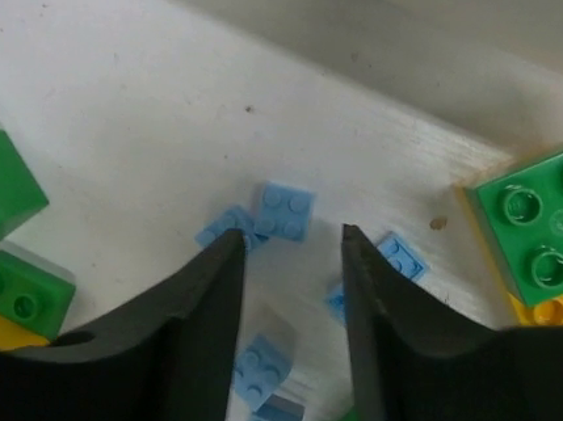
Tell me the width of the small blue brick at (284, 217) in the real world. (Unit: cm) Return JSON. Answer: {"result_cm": 1.6}
